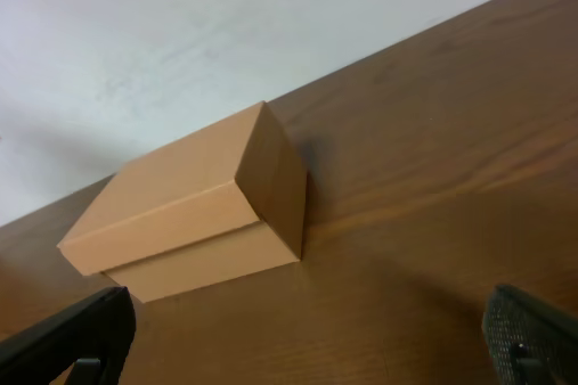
For the fingertips to be even with the tan box near (189,224), the arm must advance 18.0 centimeters.
The left/right displacement of the tan box near (189,224) relative to the tool tip is 9.4 centimeters to the left.
